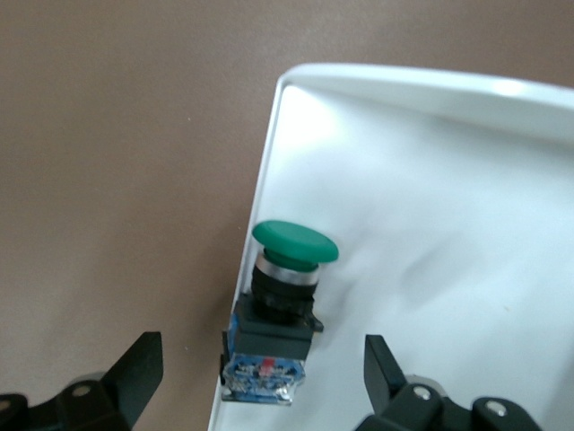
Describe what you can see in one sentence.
A push-button switch with a green mushroom-shaped cap and a clear bluish base lies along the side of a white tray on a brown surface, with your black gripper fingers at the bottom of the view.
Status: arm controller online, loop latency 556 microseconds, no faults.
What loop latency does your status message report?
The reported loop latency is 556 microseconds.
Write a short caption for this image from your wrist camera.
A green push button rests at the edge of a white tray, between two black gripper fingers.
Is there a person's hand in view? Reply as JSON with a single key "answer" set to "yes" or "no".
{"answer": "no"}
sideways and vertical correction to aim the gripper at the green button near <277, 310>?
right by 5 mm, up by 16 mm
